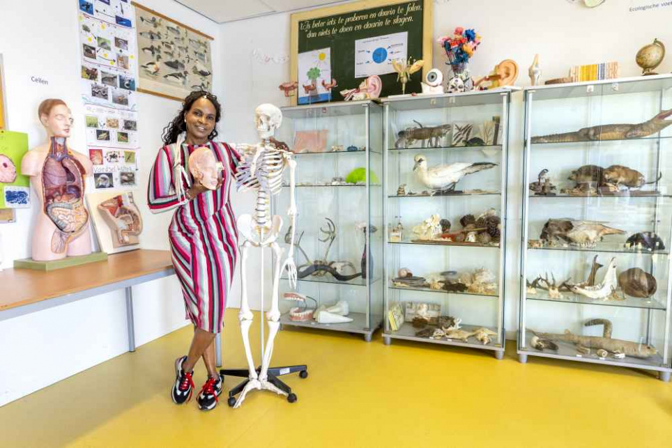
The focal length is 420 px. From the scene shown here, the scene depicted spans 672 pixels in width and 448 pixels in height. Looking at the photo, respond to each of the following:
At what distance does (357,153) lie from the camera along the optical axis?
12.4ft

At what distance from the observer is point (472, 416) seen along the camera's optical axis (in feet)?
8.07

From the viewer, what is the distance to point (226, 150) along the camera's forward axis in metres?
2.59

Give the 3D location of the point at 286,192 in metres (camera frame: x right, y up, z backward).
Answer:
(-0.46, 0.29, -3.97)

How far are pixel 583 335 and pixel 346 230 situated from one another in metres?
2.10

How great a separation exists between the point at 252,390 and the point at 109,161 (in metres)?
2.06

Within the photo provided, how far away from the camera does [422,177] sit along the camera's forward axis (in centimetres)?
362

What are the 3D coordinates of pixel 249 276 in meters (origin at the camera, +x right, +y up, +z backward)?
(-0.95, -0.58, -4.66)

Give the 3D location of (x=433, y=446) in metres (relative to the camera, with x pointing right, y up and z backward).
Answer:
(0.50, -1.14, -2.17)

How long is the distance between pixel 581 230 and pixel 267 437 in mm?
2667

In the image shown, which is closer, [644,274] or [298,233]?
[644,274]

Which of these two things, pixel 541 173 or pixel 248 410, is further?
pixel 541 173

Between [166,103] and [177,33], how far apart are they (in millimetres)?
674

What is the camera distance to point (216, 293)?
254 cm

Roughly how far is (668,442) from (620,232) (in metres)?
1.50

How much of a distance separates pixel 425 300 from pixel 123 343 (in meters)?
2.60

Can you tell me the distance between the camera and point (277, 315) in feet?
8.70

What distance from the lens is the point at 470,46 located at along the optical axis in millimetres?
3291

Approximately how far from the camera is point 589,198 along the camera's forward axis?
3.22 meters

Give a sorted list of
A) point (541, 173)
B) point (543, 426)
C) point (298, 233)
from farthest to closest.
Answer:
1. point (298, 233)
2. point (541, 173)
3. point (543, 426)

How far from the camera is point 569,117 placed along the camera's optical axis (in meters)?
3.30

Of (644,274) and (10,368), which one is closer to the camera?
(10,368)

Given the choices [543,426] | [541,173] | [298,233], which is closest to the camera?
[543,426]
